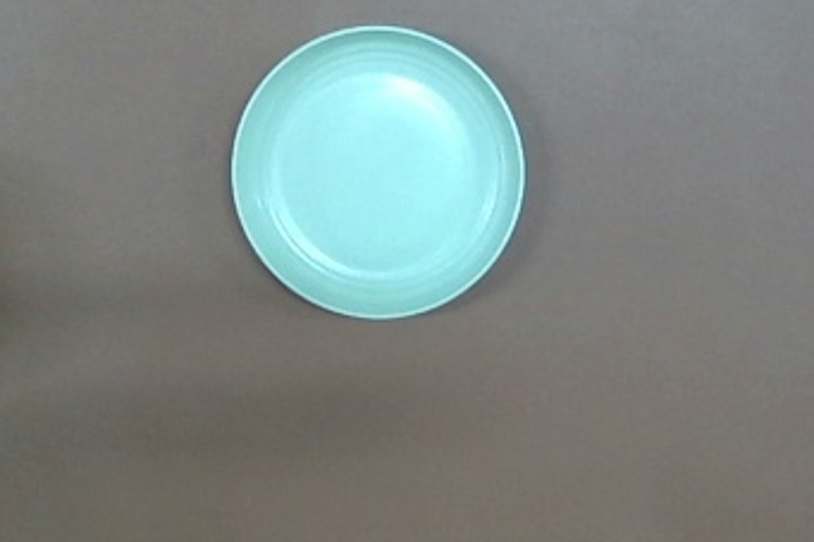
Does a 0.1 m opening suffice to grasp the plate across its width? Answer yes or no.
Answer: No
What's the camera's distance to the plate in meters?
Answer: 0.638 m
